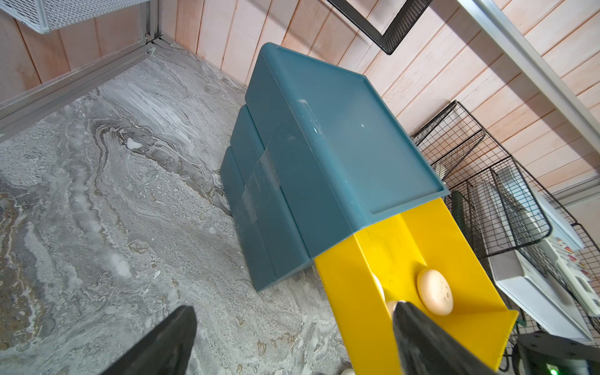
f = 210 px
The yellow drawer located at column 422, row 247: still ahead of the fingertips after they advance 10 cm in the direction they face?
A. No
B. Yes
B

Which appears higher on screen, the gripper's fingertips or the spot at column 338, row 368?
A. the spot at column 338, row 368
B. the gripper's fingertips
B

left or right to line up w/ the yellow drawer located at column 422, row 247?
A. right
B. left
A

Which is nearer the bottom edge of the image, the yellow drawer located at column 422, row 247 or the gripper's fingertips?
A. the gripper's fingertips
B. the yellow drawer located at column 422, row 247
A

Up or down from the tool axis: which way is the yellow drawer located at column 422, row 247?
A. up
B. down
B

